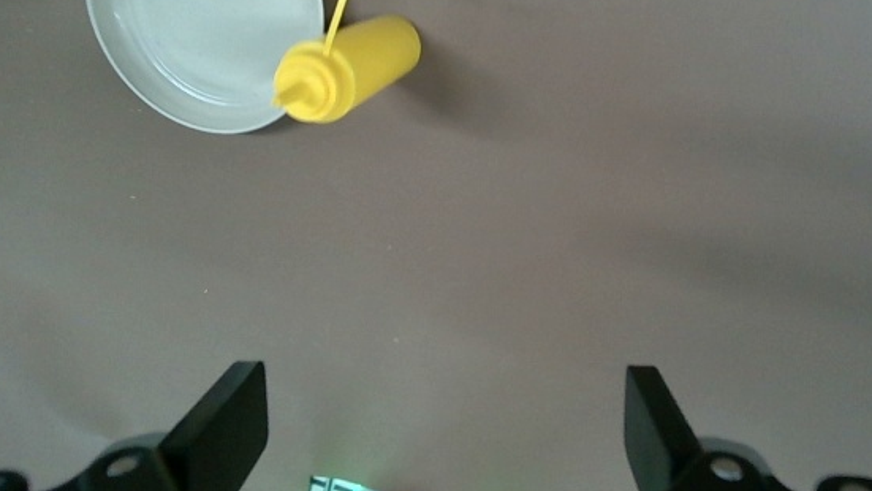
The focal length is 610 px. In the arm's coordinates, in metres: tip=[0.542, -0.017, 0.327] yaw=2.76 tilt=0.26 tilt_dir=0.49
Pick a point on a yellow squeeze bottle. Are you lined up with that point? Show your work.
Yellow squeeze bottle: pixel (323, 78)
Spot straight below the gripper: (544, 104)
Offset right in the image ~ -0.109 m
Offset up in the image ~ 0.046 m
Image right, in the arm's axes = (cos(yaw), sin(yaw)) = (cos(2.76), sin(2.76)) = (-0.928, 0.372)
Image up, in the arm's axes = (-sin(yaw), cos(yaw)) = (-0.372, -0.928)
Move = offset right * image right + offset up * image up = -0.109 * (-0.928, 0.372) + 0.046 * (-0.372, -0.928) = (0.084, -0.083) m
Target = tip + move = (0.542, -0.017) + (0.084, -0.083) = (0.626, -0.100) m
Length of the move = sqrt(0.084**2 + (-0.083)**2) = 0.118 m
Lined up (within 0.02 m)? 0.118 >= 0.02, so no
